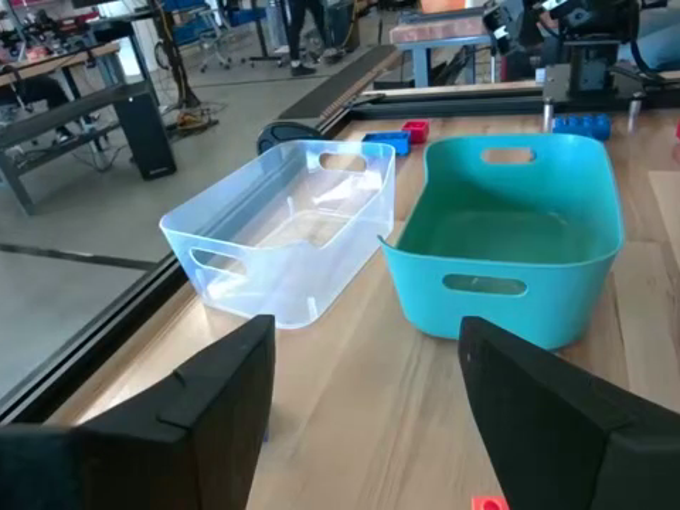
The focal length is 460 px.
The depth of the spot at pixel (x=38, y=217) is 2.903 metres.
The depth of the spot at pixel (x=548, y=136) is 0.394 metres.
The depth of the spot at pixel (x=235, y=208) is 0.447 metres.
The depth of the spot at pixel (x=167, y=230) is 0.345 metres.
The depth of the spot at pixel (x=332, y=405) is 0.285 metres.
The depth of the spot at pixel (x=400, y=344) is 0.320 metres.
